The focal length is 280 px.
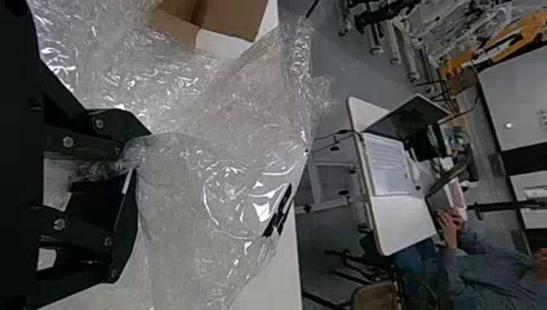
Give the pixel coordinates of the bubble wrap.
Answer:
[219,187]

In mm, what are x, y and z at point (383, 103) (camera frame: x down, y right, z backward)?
(-553, 1180, -3101)

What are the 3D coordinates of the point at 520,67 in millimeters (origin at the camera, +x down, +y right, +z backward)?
(-1851, 5228, -5976)

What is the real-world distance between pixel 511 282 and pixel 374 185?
0.861 meters

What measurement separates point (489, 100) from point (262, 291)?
7.828 meters

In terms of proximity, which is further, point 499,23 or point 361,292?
point 499,23

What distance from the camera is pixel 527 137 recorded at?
5.923m

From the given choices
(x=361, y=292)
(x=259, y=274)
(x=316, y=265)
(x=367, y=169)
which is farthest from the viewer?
(x=316, y=265)

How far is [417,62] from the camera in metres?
4.368

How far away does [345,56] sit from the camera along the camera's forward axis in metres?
2.775

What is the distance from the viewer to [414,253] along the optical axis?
4.866 feet

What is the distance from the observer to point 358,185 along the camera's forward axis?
7.366ft

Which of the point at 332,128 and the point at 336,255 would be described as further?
the point at 332,128

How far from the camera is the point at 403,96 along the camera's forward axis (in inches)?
141.86

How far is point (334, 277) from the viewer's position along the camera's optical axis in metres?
1.819

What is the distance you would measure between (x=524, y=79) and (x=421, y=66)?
3.307m

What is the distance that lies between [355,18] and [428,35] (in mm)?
2087

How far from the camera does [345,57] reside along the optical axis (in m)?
2.770
